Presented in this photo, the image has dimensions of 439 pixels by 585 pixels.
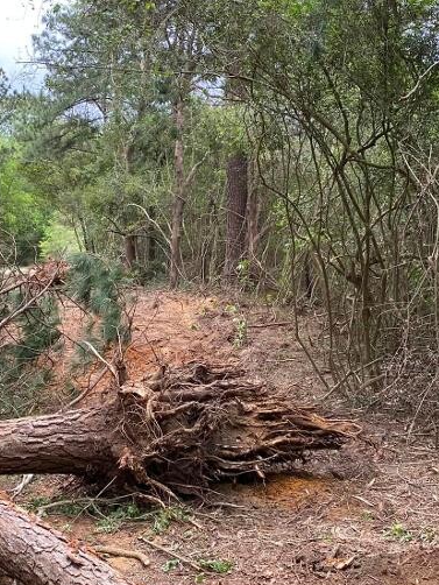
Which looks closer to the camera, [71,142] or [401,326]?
[401,326]

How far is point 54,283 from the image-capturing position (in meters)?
7.23

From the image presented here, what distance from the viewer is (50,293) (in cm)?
759

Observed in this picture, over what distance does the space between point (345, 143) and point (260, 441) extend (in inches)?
101

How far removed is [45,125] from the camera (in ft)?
66.1

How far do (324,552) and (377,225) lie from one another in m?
3.84

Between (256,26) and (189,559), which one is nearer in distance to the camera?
(189,559)

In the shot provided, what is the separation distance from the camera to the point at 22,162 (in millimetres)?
21152

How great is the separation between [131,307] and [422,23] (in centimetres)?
545

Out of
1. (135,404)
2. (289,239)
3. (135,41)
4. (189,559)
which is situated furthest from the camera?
(135,41)

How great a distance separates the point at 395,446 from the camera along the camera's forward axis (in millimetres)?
6405

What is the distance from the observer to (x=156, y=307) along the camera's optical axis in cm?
1094

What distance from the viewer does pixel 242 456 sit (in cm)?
570

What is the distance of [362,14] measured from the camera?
656 centimetres

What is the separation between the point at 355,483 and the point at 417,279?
2.14m

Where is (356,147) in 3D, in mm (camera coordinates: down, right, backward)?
(-1231, 1170, -7171)

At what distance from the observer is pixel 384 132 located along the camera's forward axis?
261 inches

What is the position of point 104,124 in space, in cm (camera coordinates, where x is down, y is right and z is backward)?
(-376, -260, -1858)

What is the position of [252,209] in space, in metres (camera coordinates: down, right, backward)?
(-1.30, 0.51, -13.09)

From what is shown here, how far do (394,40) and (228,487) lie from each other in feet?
11.9

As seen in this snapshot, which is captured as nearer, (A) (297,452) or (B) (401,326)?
(A) (297,452)

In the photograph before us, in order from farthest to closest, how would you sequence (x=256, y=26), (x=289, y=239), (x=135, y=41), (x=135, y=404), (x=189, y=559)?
(x=135, y=41), (x=289, y=239), (x=256, y=26), (x=135, y=404), (x=189, y=559)

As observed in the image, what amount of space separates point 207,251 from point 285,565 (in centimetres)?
1122
